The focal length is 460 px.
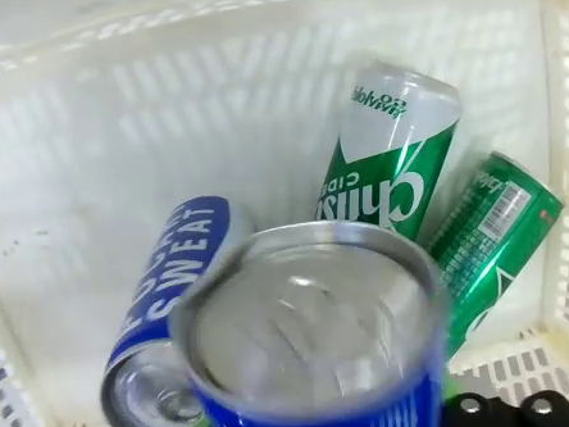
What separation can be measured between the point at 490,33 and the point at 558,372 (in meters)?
0.22

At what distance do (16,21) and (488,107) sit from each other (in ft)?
0.78

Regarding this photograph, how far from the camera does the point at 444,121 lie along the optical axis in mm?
196

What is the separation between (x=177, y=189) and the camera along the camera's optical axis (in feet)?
0.80

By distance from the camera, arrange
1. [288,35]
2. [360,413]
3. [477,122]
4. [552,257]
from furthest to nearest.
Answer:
[552,257] → [477,122] → [288,35] → [360,413]

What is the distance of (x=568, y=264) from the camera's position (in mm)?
259

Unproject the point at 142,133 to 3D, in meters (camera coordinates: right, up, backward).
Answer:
(-0.073, 0.041, -0.231)

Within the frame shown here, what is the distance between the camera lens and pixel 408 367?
83 mm

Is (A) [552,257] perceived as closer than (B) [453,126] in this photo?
No

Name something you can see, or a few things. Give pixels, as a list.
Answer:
- blue can (322,393)

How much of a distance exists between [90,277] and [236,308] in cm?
18.4

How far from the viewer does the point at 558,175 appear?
0.25 meters

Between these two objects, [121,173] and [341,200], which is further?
[121,173]

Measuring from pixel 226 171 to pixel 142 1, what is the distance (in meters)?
0.13

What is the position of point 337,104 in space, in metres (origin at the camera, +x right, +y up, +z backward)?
(0.027, 0.057, -0.236)

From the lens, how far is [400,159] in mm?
197

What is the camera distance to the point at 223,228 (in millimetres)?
206

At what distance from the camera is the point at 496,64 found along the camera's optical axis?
234 mm
